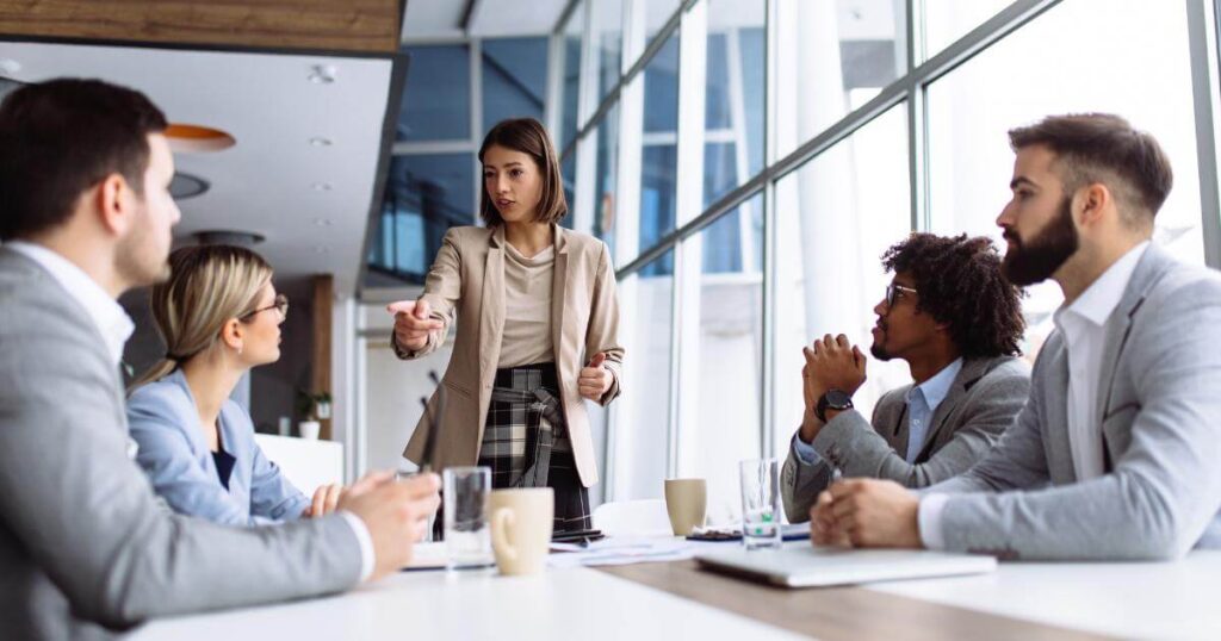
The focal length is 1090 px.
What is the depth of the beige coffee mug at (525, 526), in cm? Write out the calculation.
Endpoints: (521, 488), (521, 575)
True span ≈ 10.1 cm
Apparent span = 575 - 488 = 87 px
Depth = focal length * true span / apparent span = 1090 * 10.1 / 87 = 126.5 cm
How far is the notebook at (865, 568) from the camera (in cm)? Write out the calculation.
Endpoints: (700, 564), (998, 564)
True span ≈ 30.9 cm
Apparent span = 998 - 700 = 298 px
Depth = focal length * true span / apparent span = 1090 * 30.9 / 298 = 113.0 cm
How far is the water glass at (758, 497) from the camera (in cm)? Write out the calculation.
Endpoints: (759, 458), (763, 547)
True span ≈ 12.2 cm
Apparent span = sqrt((763 - 759)^2 + (547 - 458)^2) = 89 px
Depth = focal length * true span / apparent span = 1090 * 12.2 / 89 = 149.4 cm
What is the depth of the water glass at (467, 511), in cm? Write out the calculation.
Endpoints: (465, 467), (468, 569)
True span ≈ 12.3 cm
Apparent span = sqrt((468 - 465)^2 + (569 - 467)^2) = 102 px
Depth = focal length * true span / apparent span = 1090 * 12.3 / 102 = 131.4 cm
